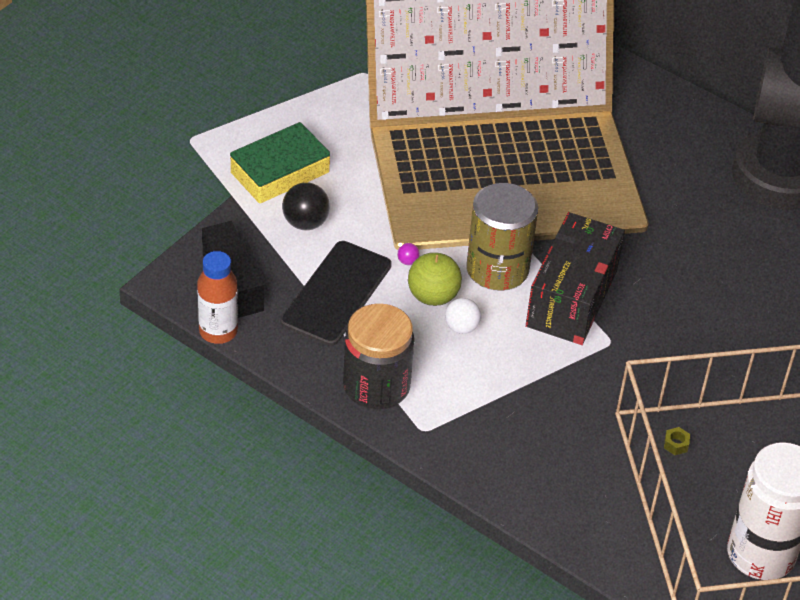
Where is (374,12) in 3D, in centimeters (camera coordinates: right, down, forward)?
(-3.1, -34.9, 239.6)

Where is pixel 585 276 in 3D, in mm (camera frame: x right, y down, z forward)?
(208, -26, 2214)

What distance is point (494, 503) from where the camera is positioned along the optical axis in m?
2.083

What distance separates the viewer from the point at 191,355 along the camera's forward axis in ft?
10.190

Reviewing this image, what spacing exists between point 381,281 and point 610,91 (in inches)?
16.59

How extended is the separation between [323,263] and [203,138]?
0.862ft

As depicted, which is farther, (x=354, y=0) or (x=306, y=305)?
(x=354, y=0)

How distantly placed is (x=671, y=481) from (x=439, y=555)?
813mm

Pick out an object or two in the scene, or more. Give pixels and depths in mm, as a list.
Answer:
- laptop (495, 113): 2467 mm
- ball (408, 253): 2289 mm

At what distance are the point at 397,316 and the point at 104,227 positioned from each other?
1273mm

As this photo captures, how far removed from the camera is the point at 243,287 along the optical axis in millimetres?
2213

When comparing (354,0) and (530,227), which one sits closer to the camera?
(530,227)

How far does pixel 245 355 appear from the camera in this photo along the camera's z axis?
86.75 inches

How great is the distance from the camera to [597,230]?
7.426 feet

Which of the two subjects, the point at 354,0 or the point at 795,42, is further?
the point at 354,0

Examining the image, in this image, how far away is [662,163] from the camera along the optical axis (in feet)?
8.034

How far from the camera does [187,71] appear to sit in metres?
3.558

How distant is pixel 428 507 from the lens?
9.612 ft
